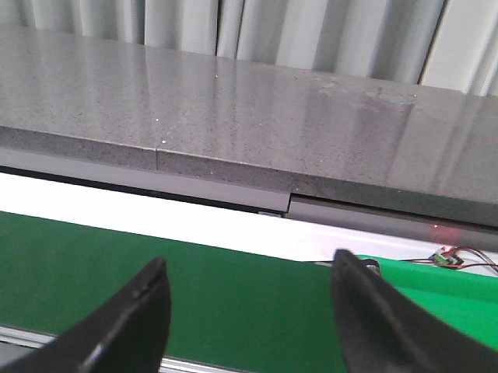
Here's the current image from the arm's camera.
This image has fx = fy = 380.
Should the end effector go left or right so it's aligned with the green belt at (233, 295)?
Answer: Left
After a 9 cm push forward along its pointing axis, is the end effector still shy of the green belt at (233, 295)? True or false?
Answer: True
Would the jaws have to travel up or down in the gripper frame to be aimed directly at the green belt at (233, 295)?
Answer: Down
